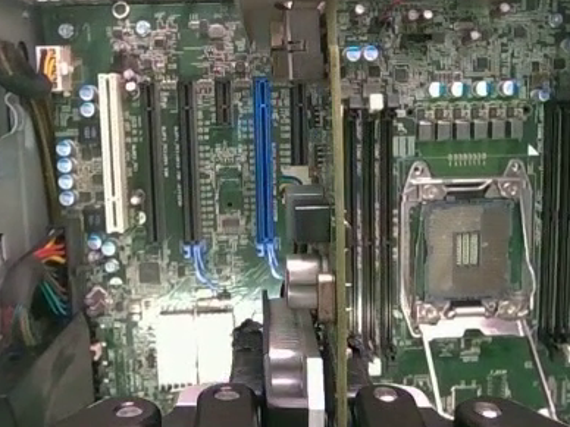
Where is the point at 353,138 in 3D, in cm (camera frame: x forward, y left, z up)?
(31.9, -3.8, 4.2)

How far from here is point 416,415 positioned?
101 mm

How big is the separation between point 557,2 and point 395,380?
0.234 metres

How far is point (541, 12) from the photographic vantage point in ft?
1.039

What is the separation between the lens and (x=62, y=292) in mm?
302

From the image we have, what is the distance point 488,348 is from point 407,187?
0.359 feet

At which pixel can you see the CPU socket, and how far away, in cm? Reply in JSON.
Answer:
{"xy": [470, 250], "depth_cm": 33.7}

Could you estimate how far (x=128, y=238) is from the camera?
325 millimetres

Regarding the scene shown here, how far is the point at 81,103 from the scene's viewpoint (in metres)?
0.309

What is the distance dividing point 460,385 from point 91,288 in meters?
0.223

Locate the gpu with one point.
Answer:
[334, 178]

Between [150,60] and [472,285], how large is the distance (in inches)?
8.74

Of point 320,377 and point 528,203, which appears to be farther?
point 528,203

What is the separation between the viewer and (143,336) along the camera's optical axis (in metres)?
0.336

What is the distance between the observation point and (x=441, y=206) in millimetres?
331

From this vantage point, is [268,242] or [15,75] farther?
[268,242]

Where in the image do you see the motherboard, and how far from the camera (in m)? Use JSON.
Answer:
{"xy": [194, 207], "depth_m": 0.316}

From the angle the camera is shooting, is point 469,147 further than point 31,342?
Yes

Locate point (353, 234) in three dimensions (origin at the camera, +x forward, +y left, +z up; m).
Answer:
(0.331, -0.038, -0.011)

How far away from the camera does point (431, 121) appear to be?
32.2cm
